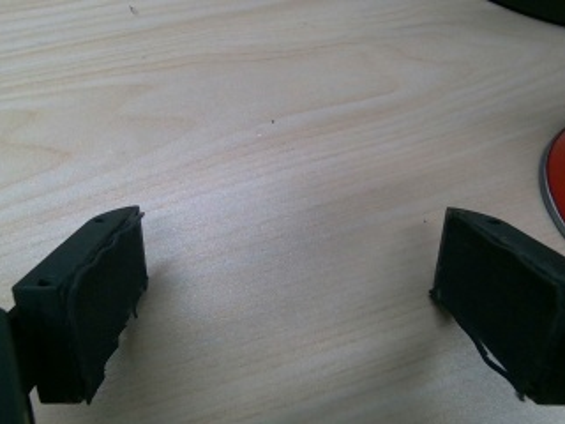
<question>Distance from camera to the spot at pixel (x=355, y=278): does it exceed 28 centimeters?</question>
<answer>No.</answer>
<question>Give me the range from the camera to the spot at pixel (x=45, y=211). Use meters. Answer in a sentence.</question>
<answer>In camera coordinates, the spot at pixel (x=45, y=211) has a depth of 0.114 meters.</answer>
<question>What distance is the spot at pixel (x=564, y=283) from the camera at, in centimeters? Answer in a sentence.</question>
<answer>Relative to the camera, the spot at pixel (x=564, y=283) sits at a depth of 6.3 centimeters.</answer>
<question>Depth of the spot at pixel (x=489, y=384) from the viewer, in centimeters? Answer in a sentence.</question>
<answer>Along the camera's viewing axis, the spot at pixel (x=489, y=384) is 10.0 centimeters out.</answer>
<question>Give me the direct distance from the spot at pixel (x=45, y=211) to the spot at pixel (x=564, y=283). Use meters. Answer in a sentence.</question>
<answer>Taking depth into account, the spot at pixel (x=45, y=211) and the spot at pixel (x=564, y=283) are 0.130 meters apart.</answer>
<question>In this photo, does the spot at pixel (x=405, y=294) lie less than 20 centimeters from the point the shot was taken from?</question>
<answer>Yes.</answer>
